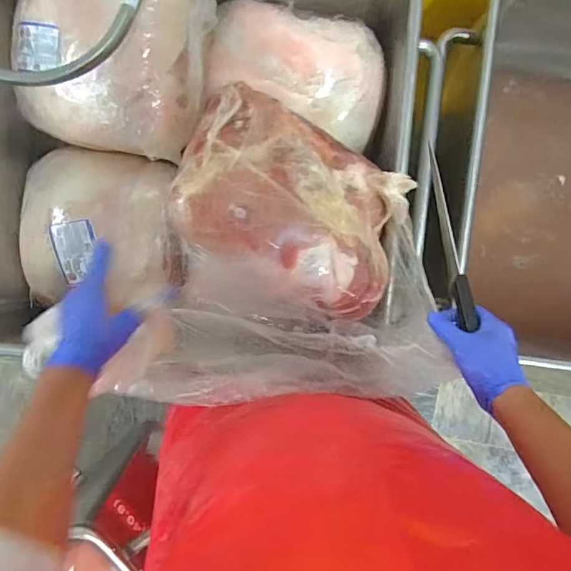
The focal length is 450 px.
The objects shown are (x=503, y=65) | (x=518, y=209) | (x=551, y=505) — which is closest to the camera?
(x=551, y=505)

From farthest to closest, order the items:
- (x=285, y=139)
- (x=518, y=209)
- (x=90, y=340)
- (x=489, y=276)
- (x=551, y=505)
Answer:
(x=489, y=276) > (x=518, y=209) > (x=285, y=139) > (x=90, y=340) > (x=551, y=505)

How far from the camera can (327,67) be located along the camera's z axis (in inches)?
28.75

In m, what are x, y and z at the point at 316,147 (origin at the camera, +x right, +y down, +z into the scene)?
(0.047, -0.204, 0.666)

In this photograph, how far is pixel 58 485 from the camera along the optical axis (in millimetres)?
403

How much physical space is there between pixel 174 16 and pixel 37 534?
65.3 cm

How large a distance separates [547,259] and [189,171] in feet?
3.408

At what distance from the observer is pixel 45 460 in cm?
40.0

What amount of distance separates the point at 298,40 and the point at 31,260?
587mm

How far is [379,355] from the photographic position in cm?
60.4

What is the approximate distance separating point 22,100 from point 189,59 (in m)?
0.291

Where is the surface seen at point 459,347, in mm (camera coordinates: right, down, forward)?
(212, 75, 548)

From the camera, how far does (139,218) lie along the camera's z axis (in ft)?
2.473

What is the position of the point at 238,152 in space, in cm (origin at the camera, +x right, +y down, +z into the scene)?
(-6.2, -17.5, 59.4)

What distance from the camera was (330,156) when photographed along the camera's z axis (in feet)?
2.211

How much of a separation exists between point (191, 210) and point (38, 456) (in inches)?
12.29

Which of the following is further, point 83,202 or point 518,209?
point 518,209

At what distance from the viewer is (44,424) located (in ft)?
1.346

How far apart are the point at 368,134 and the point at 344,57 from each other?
133 millimetres

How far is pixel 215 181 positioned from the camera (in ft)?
1.846

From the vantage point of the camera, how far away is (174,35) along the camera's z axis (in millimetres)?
654

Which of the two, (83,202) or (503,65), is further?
(503,65)

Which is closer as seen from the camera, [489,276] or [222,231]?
[222,231]
